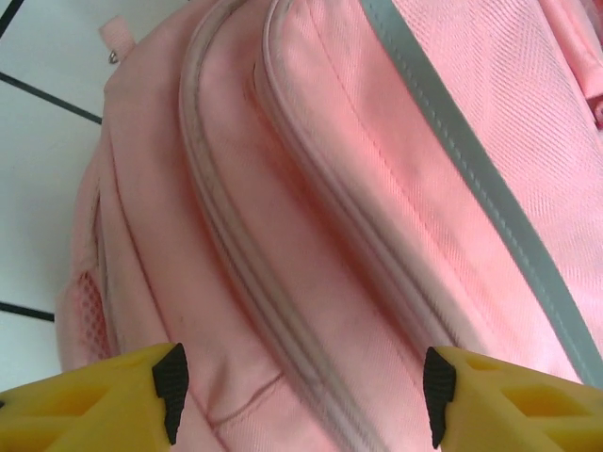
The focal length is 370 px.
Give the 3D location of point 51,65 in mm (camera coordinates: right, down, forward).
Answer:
(-126, -83, 187)

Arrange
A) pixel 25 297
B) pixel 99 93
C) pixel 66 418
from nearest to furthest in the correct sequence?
1. pixel 66 418
2. pixel 25 297
3. pixel 99 93

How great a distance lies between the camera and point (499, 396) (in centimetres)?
6.7

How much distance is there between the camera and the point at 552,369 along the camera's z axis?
13.3 cm

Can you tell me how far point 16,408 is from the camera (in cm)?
6.2

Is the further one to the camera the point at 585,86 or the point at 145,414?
the point at 585,86

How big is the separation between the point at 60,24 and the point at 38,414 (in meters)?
0.205

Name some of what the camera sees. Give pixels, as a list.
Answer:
- silvery strip [491, 188]

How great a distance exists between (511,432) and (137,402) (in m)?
0.064

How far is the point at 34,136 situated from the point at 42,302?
0.080m

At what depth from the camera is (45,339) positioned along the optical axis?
17.0 centimetres

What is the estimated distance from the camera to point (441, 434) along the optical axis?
0.280ft

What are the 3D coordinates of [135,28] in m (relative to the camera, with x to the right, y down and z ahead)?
(-0.094, -0.114, 0.211)

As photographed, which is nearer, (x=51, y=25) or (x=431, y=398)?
(x=431, y=398)

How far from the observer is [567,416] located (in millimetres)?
61

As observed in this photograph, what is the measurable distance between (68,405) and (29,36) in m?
0.194

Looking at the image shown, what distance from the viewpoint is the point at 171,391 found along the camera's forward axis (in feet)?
0.278

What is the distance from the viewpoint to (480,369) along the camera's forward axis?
0.254 feet
